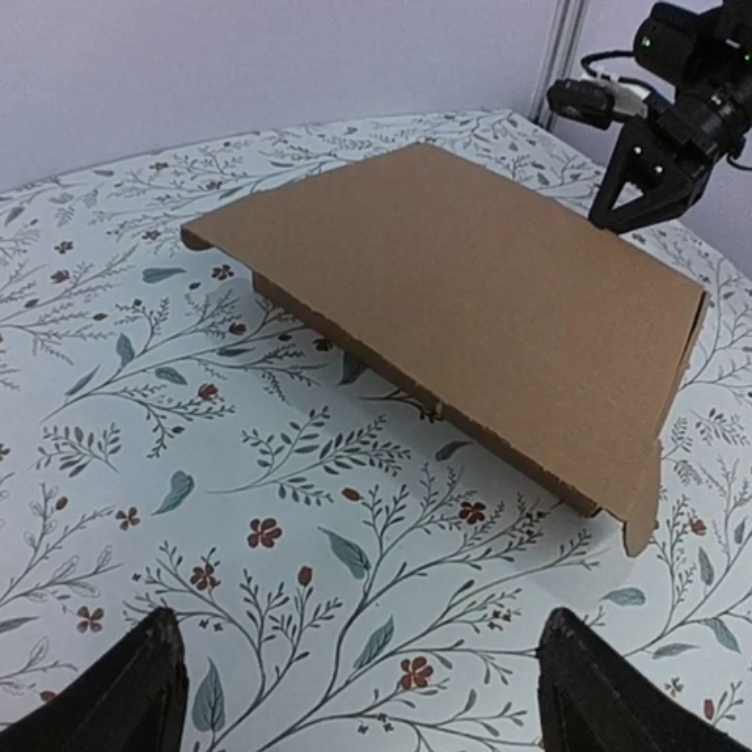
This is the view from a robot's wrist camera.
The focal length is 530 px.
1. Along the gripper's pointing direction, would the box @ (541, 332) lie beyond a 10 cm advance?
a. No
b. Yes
b
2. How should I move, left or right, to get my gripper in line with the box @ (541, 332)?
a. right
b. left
a
